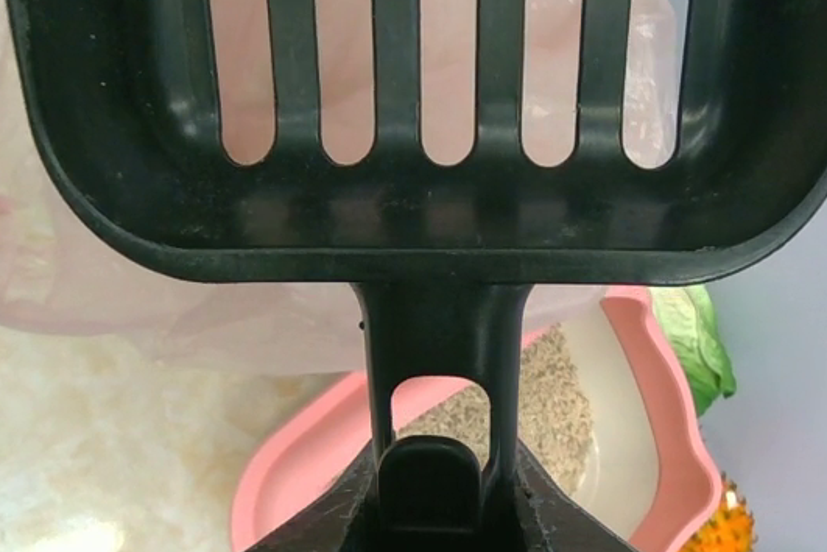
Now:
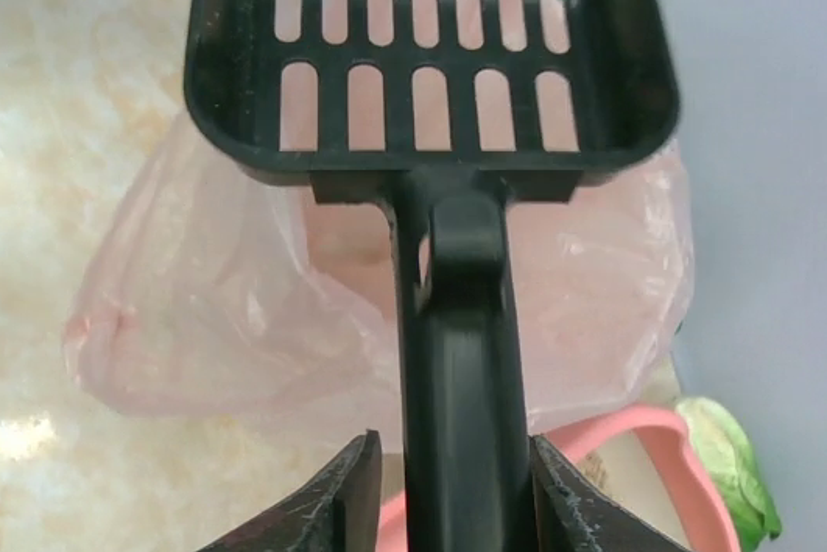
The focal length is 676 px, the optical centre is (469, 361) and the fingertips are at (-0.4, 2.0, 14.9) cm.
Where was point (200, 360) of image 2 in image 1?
[91, 256]
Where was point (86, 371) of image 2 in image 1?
out of view
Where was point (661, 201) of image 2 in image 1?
[641, 53]
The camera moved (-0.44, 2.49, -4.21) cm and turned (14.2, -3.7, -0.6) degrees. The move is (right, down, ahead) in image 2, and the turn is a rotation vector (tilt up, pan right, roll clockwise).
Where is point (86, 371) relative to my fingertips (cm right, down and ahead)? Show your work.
In image 1: out of view, so can't triangulate
Estimated depth ≈ 31.7 cm
Right of the camera ≈ -18.2 cm
Down from the camera ≈ 0.5 cm
From the fingertips = (right, down, depth) - fingertips = (-18.2, 0.5, 31.7) - (-0.4, 2.0, 14.9) = (-17.8, -1.5, 16.8) cm
Between the fingers? no
